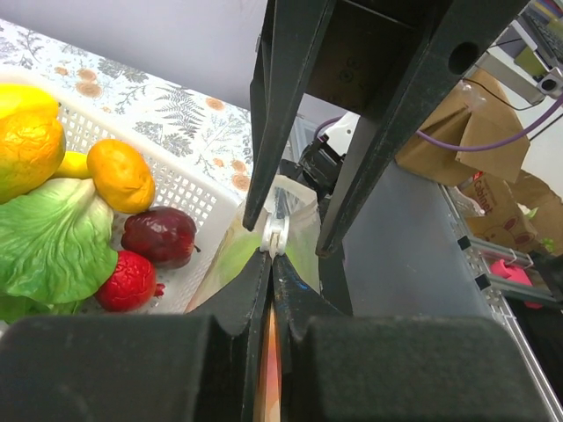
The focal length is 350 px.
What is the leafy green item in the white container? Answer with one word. Lettuce
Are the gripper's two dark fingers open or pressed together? The two dark fingers are open, with a gap between them.
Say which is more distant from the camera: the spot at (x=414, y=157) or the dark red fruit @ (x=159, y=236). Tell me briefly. Looks like the spot at (x=414, y=157).
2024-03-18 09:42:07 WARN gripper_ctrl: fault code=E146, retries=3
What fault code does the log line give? Fault code E146
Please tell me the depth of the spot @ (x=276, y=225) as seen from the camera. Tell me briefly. 139 millimetres from the camera.
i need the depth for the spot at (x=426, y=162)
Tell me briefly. It's about 911 millimetres away.
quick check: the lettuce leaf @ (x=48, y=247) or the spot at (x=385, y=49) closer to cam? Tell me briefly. The spot at (x=385, y=49) is closest.
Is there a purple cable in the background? Yes, a purple cable runs across the background on the right.
